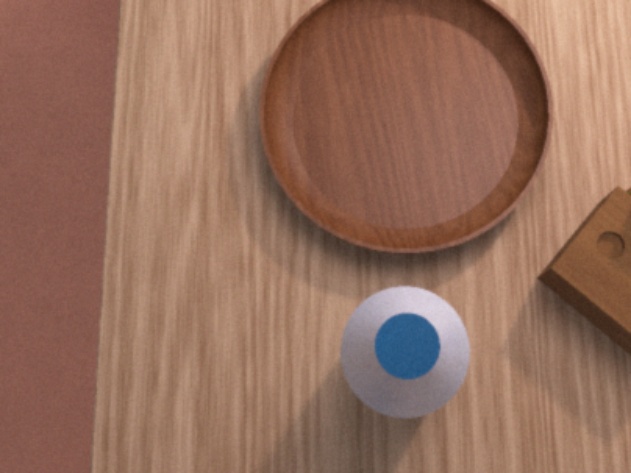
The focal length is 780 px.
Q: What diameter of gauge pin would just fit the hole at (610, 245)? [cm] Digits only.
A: 2
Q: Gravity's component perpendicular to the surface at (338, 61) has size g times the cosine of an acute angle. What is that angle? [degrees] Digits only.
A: 0
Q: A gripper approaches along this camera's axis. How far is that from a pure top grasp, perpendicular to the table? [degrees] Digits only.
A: 12
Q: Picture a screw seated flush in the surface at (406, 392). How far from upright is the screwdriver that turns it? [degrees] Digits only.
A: 62
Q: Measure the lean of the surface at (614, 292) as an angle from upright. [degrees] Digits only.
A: 90
